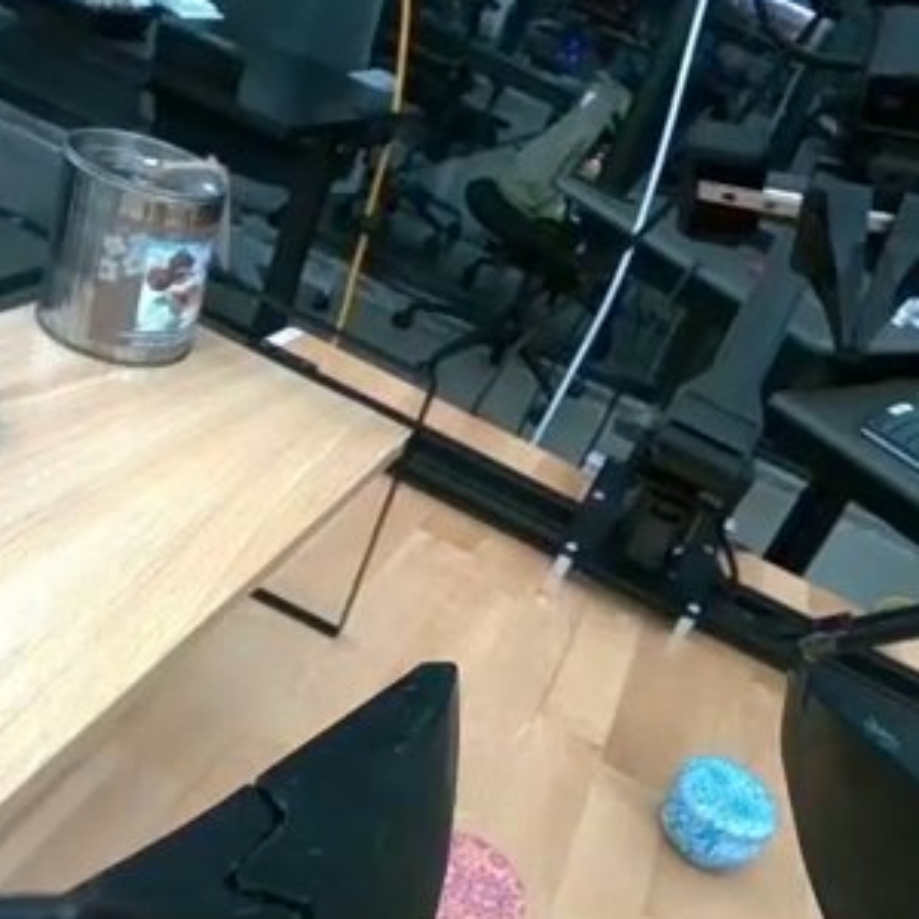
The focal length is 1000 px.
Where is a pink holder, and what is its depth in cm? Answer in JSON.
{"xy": [479, 911], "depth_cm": 43.9}
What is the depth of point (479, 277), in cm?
350.0
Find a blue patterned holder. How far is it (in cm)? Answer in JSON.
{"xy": [718, 813], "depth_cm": 55.8}
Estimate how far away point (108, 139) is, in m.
0.475
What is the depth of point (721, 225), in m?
0.494
